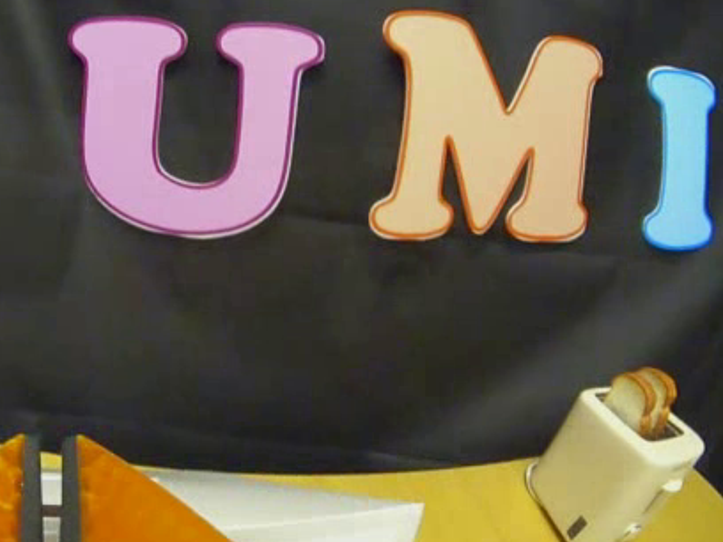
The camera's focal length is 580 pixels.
- Tell me the distance from the viewpoint to the surface at (449, 519). Answer in cm.
- Approximately 61.8 cm
- Depth reading at the surface at (101, 415) in cm?
- Approximately 64.9 cm
- Seen from the camera, which is farther off, the surface at (403, 346) or the surface at (55, 355)?
- The surface at (403, 346)
- Determine the distance from the surface at (186, 236) to the surface at (449, 25). Answer in cm.
- Approximately 42.5 cm
